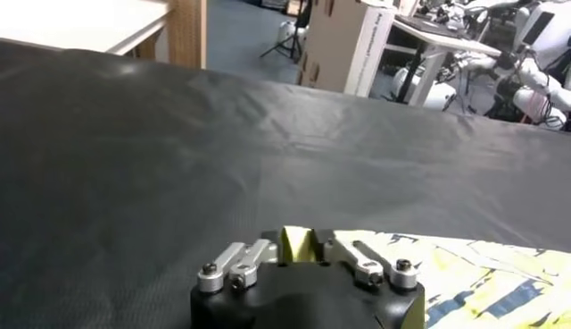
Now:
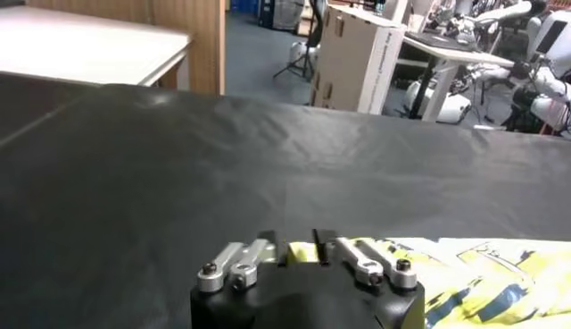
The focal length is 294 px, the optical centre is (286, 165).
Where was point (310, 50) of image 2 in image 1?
[299, 30]
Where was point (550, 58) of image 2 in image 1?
[536, 49]
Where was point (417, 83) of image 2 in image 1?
[405, 70]
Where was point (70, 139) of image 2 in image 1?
[19, 107]
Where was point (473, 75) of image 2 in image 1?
[460, 64]
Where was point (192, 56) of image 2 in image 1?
[172, 27]
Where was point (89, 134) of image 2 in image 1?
[42, 103]
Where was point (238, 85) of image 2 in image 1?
[222, 61]
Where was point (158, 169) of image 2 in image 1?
[119, 145]
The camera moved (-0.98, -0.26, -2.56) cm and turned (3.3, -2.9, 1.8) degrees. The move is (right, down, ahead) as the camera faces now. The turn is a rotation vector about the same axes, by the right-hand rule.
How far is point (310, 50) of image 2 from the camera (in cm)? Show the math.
Match in image 1: (299, 30)
Lens distortion: small
With the camera's turn undone = (299, 30) rotated by (-3.3, 2.9, -1.8) degrees = (310, 49)
Disparity in y = 49 - 50 = -1 px, too small to triangulate
Depth ≈ 370.4 cm
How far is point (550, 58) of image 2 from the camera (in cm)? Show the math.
Match in image 1: (536, 49)
Lens distortion: small
With the camera's turn undone = (536, 49) rotated by (-3.3, 2.9, -1.8) degrees = (553, 55)
Disparity in x = 553 - 550 = 3 px, too small to triangulate
Depth ≈ 164.3 cm
